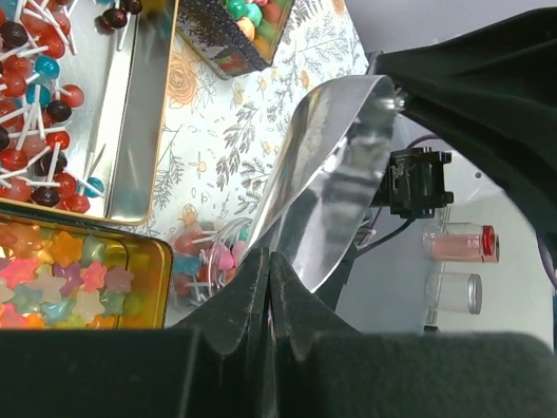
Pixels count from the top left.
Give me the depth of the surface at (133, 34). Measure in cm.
30.4 centimetres
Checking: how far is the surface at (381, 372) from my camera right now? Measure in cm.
3.1 centimetres
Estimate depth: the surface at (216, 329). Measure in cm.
7.7 centimetres
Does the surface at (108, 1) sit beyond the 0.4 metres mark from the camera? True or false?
false
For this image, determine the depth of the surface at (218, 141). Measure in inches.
15.1 inches
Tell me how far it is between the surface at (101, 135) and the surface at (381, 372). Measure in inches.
11.5 inches
